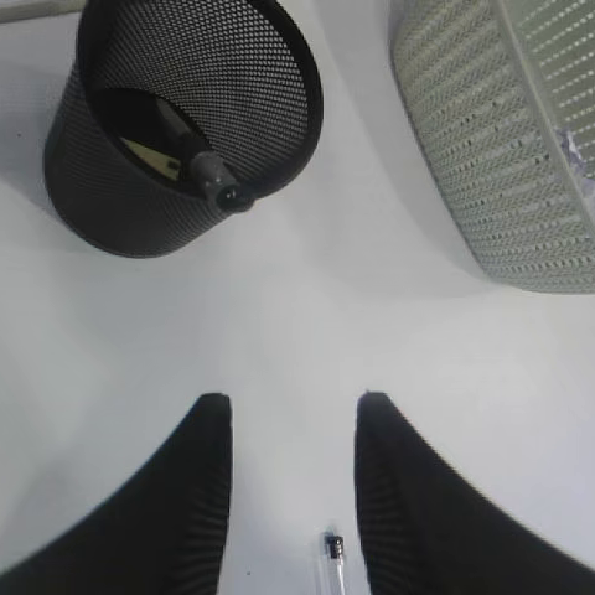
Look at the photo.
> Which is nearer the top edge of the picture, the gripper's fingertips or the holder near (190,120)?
the holder near (190,120)
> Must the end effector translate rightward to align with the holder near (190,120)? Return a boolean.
false
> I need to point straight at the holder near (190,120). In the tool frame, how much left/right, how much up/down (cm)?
4.5 left, then 4.1 up
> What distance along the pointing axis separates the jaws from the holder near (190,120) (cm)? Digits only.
17.4
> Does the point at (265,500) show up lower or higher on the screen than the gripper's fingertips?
lower
